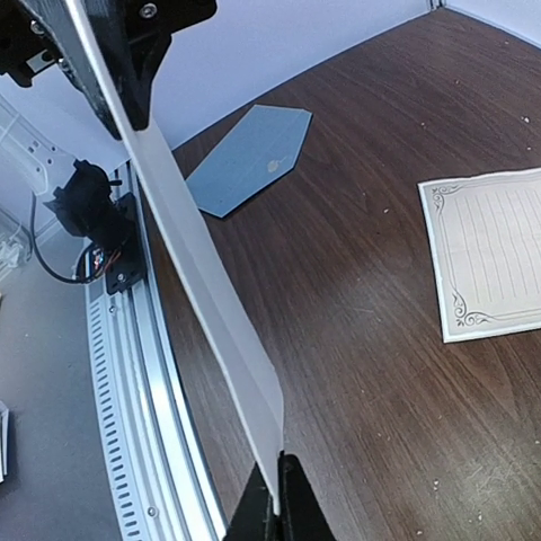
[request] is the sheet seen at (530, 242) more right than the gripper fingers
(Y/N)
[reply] Y
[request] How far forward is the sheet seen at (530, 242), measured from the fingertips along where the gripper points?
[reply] roughly 23.8 cm
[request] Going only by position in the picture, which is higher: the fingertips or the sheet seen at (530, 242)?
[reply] the sheet seen at (530, 242)
